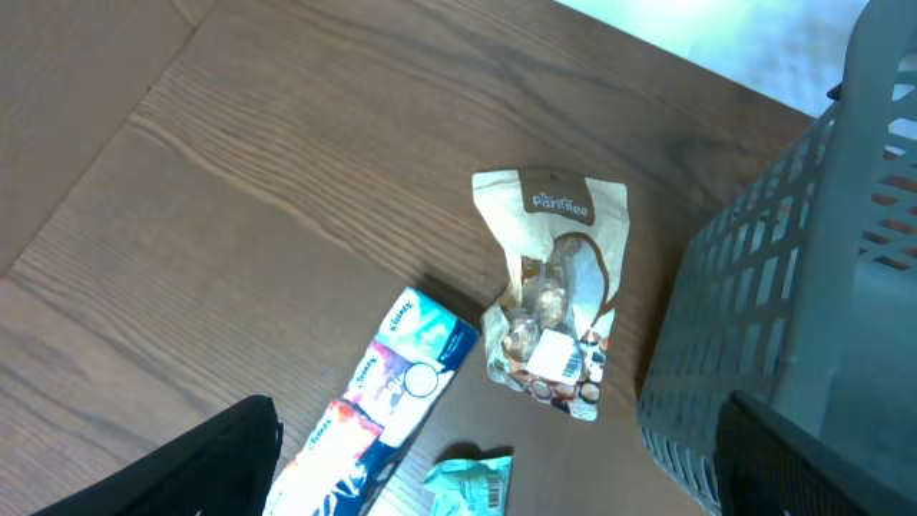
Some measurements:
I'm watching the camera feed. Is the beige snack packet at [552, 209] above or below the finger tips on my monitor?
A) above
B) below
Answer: A)
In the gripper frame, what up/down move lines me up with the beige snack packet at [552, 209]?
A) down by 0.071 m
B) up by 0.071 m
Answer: A)
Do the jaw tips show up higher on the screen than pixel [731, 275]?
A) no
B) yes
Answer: A)
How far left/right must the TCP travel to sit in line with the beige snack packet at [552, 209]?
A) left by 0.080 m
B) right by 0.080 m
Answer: B)
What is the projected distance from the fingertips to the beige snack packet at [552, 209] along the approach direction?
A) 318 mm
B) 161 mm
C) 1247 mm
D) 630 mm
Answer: A)
